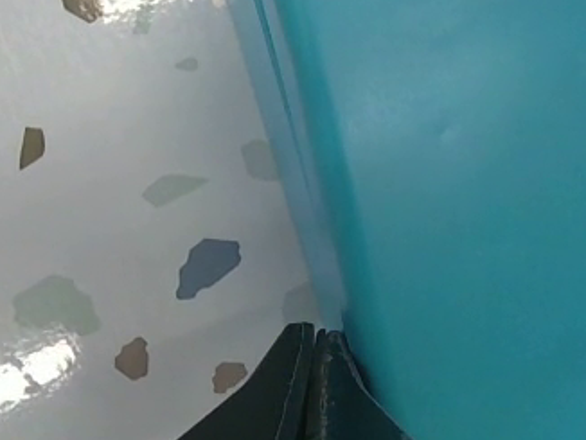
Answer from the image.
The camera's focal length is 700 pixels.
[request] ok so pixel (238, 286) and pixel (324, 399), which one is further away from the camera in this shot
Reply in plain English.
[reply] Pixel (238, 286), by depth.
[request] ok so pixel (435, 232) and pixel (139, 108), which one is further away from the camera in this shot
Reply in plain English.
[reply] Pixel (139, 108), by depth.
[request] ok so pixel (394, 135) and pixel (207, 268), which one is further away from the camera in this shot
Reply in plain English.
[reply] Pixel (207, 268), by depth.
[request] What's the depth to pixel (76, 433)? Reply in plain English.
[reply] It's about 7.1 inches away.
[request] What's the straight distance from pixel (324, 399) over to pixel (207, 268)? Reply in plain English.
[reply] Around 3.3 inches, point to point.
